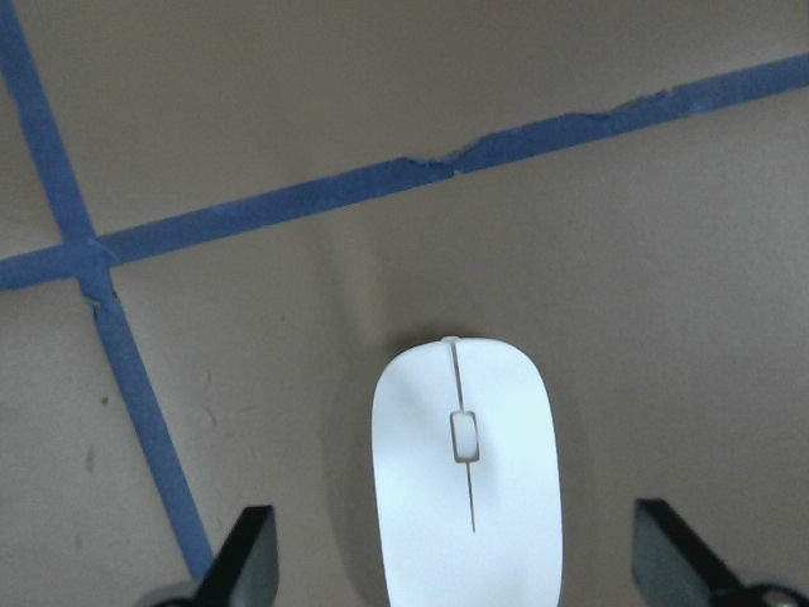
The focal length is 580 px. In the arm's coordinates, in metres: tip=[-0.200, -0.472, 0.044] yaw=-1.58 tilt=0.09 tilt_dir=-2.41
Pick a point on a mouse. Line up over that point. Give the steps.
Mouse: pixel (464, 492)
Spot straight below the gripper: (440, 476)
Error right in the image: about 0.008 m
Error up in the image: about -0.006 m
Image right, in the arm's axes = (cos(yaw), sin(yaw)) = (cos(-1.58), sin(-1.58)) = (-0.009, -1.000)
Image up, in the arm's axes = (-sin(yaw), cos(yaw)) = (1.000, -0.009)
Move = error right * image right + error up * image up = 0.008 * (-0.009, -1.000) + (-0.006) * (1.000, -0.009) = (-0.006, -0.008) m
New position = tip + move = (-0.200, -0.472) + (-0.006, -0.008) = (-0.206, -0.480) m
Distance to move = sqrt((-0.006)^2 + (-0.008)^2) = 0.010 m
Lined up already (within 0.02 m)? 0.010 < 0.02, so yes
